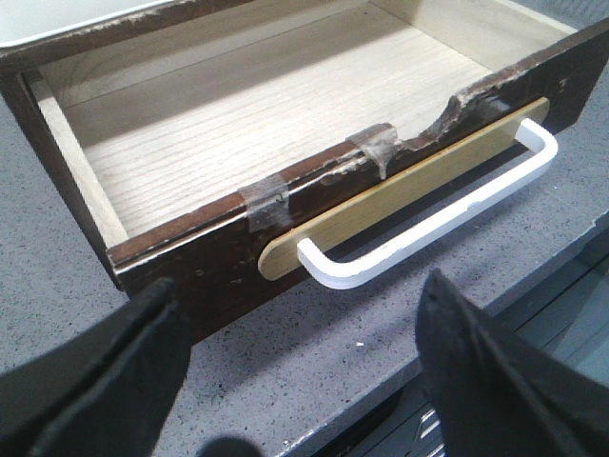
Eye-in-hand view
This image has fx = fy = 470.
**Question:** What is the depth value of the spot at (122, 198)? [centimeters] Tell me briefly.
**Answer:** Around 30.7 cm.

**Question:** At what distance from the camera does the spot at (448, 411) appear? [centimeters] Tell me briefly.
**Answer:** About 9.7 cm from the camera.

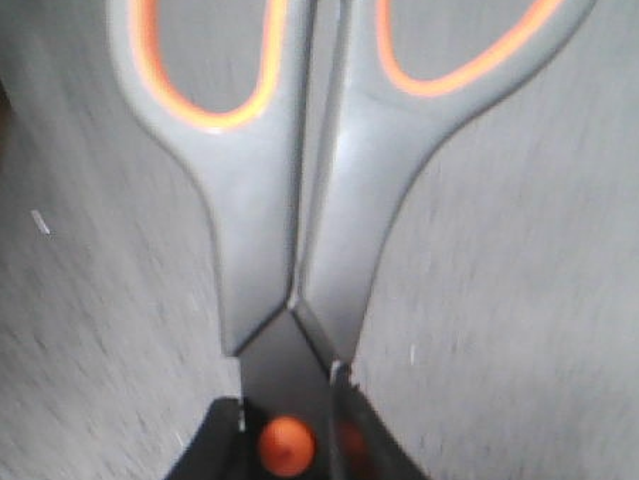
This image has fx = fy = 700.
**Question:** What is the depth value of the spot at (291, 303)? [centimeters] Tell me briefly.
**Answer:** Around 11.9 cm.

**Question:** At what distance from the camera does the spot at (527, 295) appear? [centimeters] Tell me briefly.
**Answer:** About 37.5 cm from the camera.

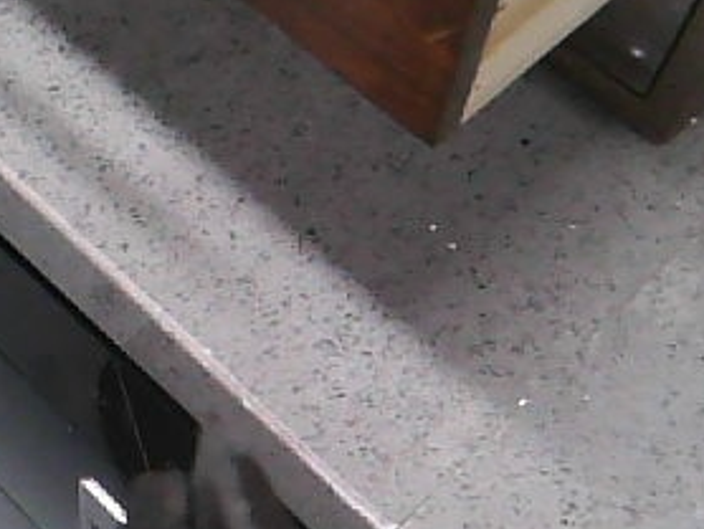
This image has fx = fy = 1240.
**Question:** What is the depth value of the spot at (429, 64)? [centimeters] Tell me briefly.
**Answer:** Around 26.6 cm.

**Question:** At what distance from the camera does the spot at (59, 211) appear? [centimeters] Tell me briefly.
**Answer:** About 39.0 cm from the camera.

